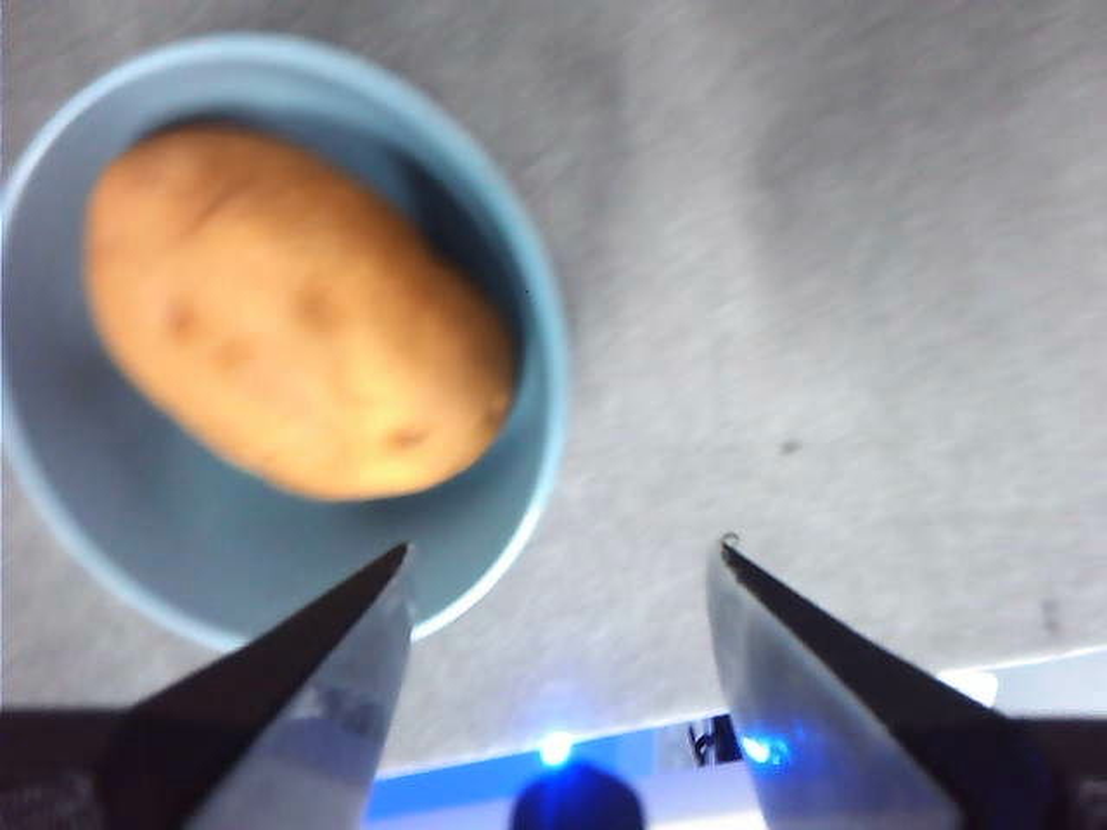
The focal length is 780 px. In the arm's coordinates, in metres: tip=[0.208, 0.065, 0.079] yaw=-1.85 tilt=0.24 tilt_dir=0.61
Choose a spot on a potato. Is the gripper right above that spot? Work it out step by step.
Potato: pixel (296, 312)
Where the gripper would land: (619, 448)
Error right in the image ≈ -0.054 m
Error up in the image ≈ 0.040 m
Image right, in the arm's axes = (cos(yaw), sin(yaw)) = (cos(-1.85), sin(-1.85)) = (-0.276, -0.961)
Image up, in the arm's axes = (-sin(yaw), cos(yaw)) = (0.961, -0.276)
Move = error right × image right + error up × image up = -0.054 × (-0.276, -0.961) + 0.040 × (0.961, -0.276) = (0.053, 0.041) m
Goal = tip + move = (0.208, 0.065) + (0.053, 0.041) = (0.261, 0.106) m
Length of the move = √(0.053² + 0.041²) = 0.067 m
Lined up (within 0.02 m)? 0.067 ≥ 0.02, so no
